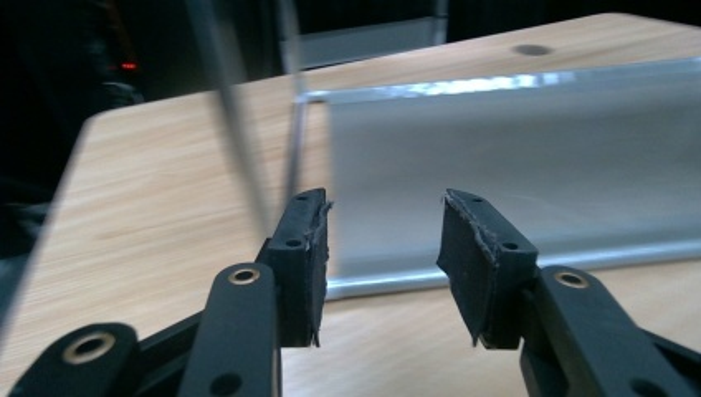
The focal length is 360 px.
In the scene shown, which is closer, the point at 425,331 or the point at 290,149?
the point at 425,331

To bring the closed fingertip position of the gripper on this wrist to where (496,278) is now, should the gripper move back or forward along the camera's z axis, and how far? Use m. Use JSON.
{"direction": "back", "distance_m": 0.040}

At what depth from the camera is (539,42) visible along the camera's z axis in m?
0.51

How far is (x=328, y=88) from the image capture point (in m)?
0.42

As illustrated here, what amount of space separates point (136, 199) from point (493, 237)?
0.28 meters

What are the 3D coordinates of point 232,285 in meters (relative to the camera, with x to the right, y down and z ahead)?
(-0.022, 0.016, 0.067)

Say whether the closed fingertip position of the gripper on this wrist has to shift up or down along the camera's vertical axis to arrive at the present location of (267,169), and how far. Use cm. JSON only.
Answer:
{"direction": "up", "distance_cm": 3.2}

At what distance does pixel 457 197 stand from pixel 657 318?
151 millimetres

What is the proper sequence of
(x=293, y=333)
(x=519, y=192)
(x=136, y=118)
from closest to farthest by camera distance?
(x=293, y=333), (x=519, y=192), (x=136, y=118)

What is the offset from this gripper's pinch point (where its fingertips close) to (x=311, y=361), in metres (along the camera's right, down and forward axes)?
(-0.028, 0.069, 0.055)

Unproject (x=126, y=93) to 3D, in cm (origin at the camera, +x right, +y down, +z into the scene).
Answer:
(-93.0, -43.7, 147.4)

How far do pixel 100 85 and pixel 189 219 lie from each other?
121.6 centimetres

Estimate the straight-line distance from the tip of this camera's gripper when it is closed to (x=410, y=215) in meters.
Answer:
0.13

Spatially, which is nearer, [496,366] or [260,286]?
[260,286]

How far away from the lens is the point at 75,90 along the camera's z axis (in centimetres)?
109.8

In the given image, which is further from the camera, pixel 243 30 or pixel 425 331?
pixel 243 30

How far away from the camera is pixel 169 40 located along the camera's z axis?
4.925 ft

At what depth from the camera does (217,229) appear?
244mm

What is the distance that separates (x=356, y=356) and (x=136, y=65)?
1862mm

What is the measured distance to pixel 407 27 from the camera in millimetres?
1665

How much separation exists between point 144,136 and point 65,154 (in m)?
1.03

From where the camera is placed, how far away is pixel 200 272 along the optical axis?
215mm

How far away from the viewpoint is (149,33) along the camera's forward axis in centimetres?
152.0

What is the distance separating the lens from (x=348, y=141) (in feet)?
1.06

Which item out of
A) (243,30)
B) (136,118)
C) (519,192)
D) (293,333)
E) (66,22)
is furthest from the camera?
(243,30)

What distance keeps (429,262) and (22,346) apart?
21.9cm

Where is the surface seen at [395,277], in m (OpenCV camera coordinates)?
(0.025, 0.044, 0.203)
